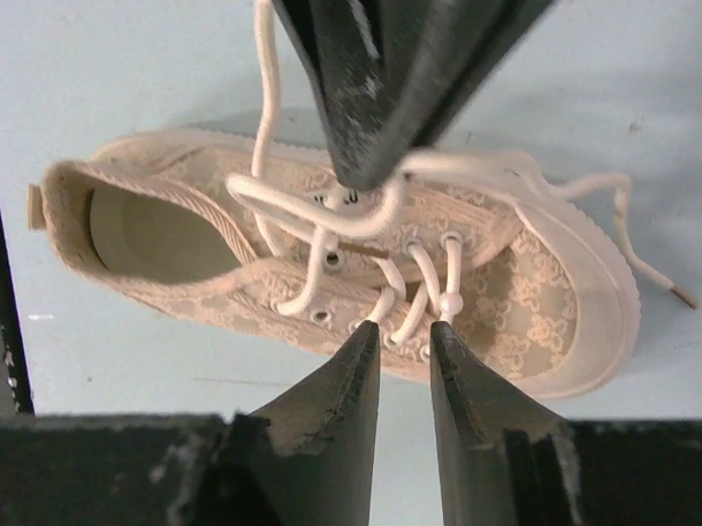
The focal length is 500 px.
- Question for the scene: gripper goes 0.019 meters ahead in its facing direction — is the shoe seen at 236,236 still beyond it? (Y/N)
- Y
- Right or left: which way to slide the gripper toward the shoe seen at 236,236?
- I'd say left.
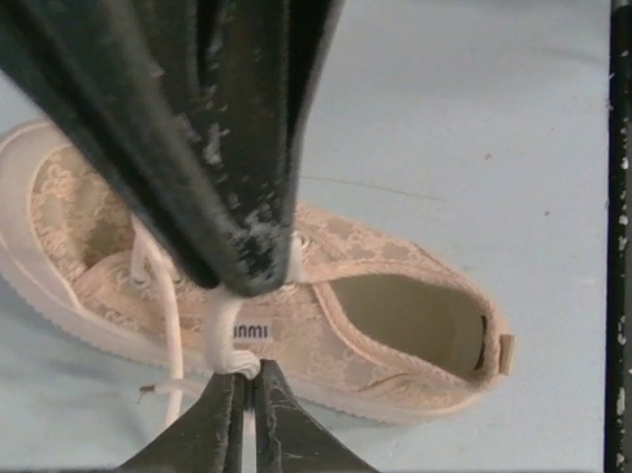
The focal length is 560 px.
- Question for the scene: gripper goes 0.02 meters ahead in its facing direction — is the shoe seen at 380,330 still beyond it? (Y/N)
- Y
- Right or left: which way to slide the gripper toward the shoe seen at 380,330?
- I'd say right.
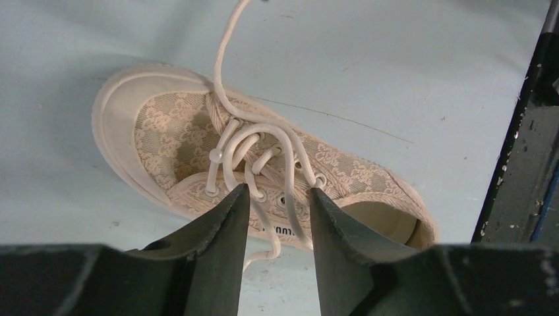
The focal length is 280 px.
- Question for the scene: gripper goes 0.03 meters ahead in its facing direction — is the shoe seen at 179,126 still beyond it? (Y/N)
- Y
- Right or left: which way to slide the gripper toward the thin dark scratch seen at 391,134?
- I'd say right.
